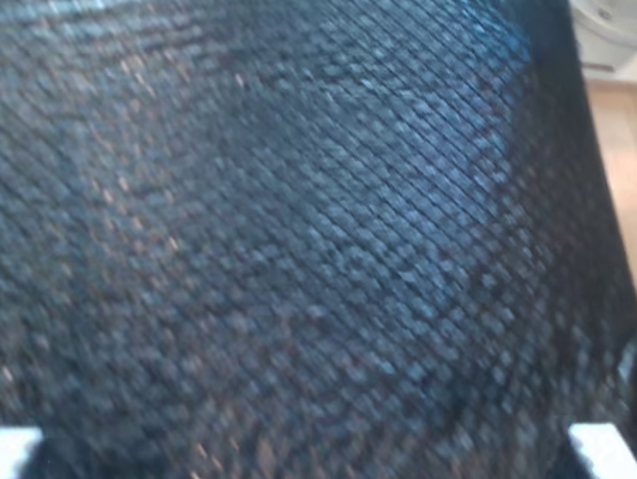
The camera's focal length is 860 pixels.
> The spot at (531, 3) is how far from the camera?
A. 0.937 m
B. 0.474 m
B
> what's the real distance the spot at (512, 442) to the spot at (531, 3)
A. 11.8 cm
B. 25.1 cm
B
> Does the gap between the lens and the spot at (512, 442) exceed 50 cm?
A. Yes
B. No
B
